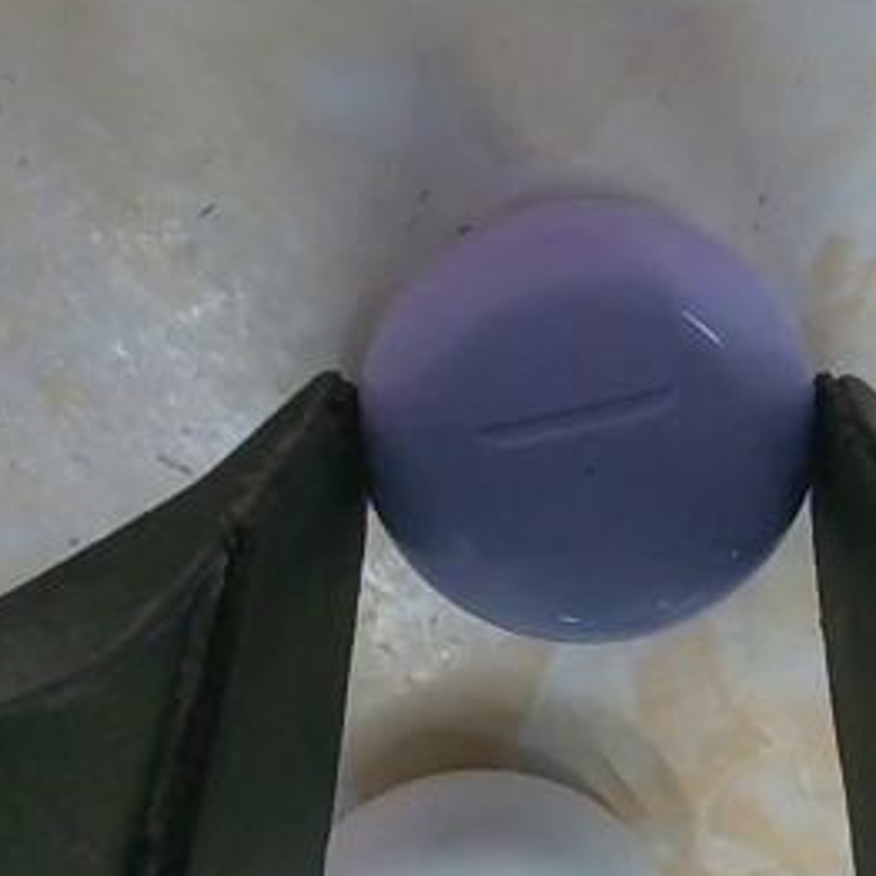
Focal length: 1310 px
If an object at the centre and the glossy lavender round disc were listed from right to left, would the glossy lavender round disc be listed after or before the centre object? before
Does the left side of the frame lie nearer to the glossy lavender round disc than the right side does? no
